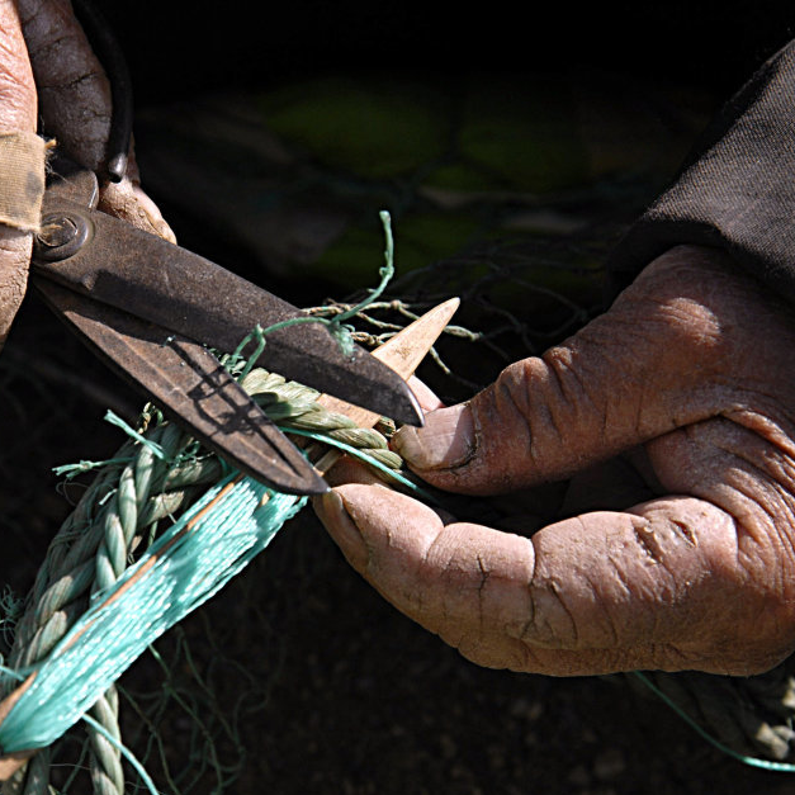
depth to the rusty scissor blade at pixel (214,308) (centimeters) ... 26.7
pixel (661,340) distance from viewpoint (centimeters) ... 26.4
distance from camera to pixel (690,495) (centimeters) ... 26.5
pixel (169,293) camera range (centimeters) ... 26.8
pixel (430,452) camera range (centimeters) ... 27.6
